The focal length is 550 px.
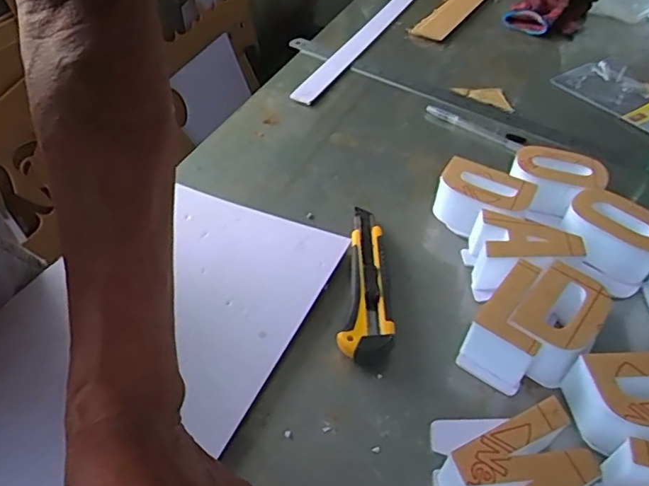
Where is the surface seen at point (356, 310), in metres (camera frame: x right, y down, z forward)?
(0.025, 0.054, 0.438)

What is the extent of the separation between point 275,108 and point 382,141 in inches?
5.51

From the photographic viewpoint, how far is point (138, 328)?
0.864ft

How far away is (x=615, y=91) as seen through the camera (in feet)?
2.418

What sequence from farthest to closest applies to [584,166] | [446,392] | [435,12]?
[435,12] > [584,166] > [446,392]

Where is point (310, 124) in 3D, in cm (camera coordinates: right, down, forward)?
(-1.6, -14.0, 64.7)

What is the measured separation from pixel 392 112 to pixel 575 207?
25.6 centimetres

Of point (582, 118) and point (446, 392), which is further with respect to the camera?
point (582, 118)

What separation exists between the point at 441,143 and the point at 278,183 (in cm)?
21.1

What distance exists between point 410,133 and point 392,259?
0.217 meters

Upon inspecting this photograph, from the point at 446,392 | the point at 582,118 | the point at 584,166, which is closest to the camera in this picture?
the point at 446,392

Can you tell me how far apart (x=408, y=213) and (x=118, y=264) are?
332mm

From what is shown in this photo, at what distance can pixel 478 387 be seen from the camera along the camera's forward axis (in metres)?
0.417

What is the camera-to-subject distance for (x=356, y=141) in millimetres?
628

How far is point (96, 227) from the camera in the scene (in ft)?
0.880

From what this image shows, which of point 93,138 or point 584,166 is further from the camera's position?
point 584,166

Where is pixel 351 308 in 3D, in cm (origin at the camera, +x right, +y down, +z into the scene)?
(2.1, 5.2, 44.0)

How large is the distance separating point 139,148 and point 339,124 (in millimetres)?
400

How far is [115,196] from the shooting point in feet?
0.882

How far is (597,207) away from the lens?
0.515 metres

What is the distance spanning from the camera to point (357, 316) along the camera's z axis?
16.95 inches

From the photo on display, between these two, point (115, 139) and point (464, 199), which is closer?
point (115, 139)

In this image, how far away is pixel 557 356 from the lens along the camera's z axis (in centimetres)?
40.0
